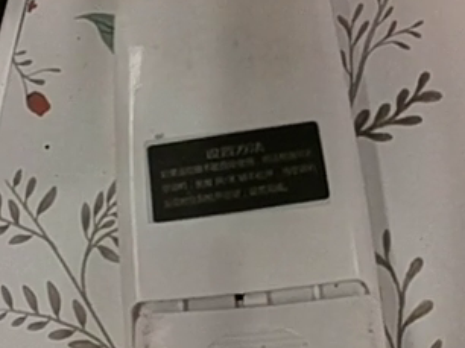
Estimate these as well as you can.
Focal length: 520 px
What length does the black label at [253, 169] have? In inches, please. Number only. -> 1.4
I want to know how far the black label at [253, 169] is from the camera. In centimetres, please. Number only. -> 10.7
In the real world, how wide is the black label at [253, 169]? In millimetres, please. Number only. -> 16
